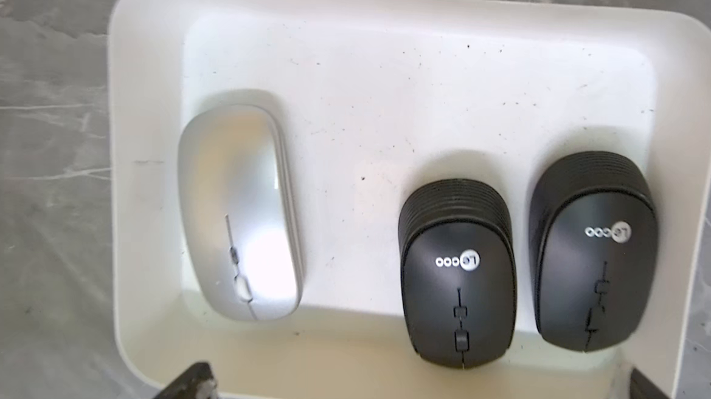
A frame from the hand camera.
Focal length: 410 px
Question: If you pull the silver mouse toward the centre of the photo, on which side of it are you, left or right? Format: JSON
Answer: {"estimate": "right"}

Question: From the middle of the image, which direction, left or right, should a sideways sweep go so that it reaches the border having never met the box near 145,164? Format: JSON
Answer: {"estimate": "right"}

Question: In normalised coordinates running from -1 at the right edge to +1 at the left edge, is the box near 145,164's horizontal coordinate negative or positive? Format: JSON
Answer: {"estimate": "positive"}

